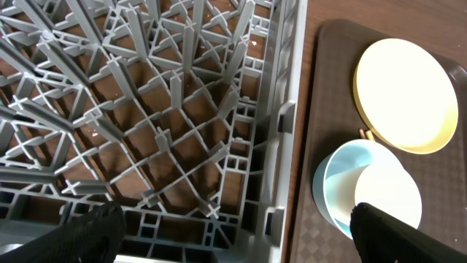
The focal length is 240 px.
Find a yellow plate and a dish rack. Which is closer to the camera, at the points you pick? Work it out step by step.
Yellow plate: pixel (404, 95), depth: about 37.6 cm
Dish rack: pixel (148, 107), depth: about 28.5 cm
Compare the depths: 28.5 < 37.6
Closer to the camera: dish rack
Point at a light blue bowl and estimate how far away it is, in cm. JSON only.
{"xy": [360, 153], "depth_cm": 30.3}
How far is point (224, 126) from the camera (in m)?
0.296
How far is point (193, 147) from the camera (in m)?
0.285
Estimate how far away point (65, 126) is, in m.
0.245
